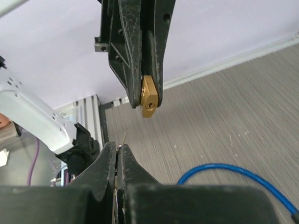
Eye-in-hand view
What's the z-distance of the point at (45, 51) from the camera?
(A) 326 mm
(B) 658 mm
B
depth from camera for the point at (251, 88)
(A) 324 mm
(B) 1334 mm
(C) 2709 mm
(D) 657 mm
D
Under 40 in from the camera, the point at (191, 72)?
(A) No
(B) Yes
B
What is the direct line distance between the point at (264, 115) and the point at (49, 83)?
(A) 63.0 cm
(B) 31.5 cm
A
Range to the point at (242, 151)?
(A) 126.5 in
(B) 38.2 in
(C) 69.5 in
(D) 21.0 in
D
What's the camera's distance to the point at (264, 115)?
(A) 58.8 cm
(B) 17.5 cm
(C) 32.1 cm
A
